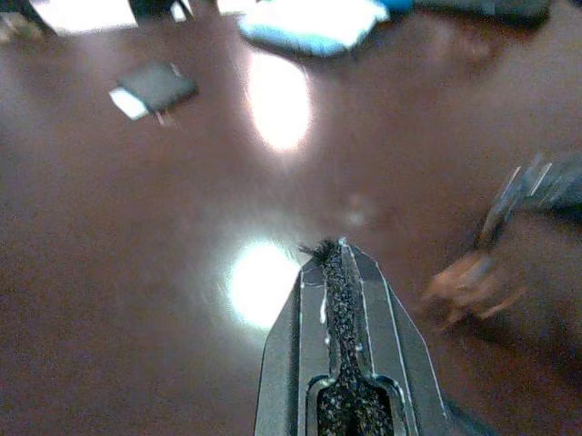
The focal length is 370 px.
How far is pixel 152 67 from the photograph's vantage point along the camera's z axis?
1.405 feet

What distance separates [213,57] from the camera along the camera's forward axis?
1.420 ft

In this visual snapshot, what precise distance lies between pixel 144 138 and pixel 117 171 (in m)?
0.045

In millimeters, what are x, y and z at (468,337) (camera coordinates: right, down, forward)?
(92, 64, 194)

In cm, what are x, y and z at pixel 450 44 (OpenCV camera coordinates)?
(17.3, -18.9, 40.4)

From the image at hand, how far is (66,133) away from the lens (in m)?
0.356

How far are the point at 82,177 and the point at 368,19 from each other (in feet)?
1.093

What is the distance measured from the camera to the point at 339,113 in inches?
13.40

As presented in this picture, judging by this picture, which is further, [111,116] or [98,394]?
[111,116]

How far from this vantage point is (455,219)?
24.6cm

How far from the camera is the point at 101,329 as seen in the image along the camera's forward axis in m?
0.217

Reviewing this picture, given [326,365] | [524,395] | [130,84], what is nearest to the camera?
[326,365]

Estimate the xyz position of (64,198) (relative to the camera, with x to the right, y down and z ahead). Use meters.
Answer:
(-0.184, -0.015, 0.296)

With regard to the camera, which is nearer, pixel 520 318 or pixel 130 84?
pixel 520 318

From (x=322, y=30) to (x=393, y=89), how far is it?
10.5cm

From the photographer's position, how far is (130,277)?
240mm

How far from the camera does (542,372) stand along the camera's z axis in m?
0.179

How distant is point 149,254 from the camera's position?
251 millimetres

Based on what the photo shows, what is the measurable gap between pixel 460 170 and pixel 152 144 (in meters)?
0.261

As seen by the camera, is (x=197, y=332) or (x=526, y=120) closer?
(x=197, y=332)

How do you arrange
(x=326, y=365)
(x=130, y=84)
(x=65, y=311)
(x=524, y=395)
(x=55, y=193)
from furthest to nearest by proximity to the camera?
1. (x=130, y=84)
2. (x=55, y=193)
3. (x=65, y=311)
4. (x=524, y=395)
5. (x=326, y=365)

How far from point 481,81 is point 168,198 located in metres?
0.307
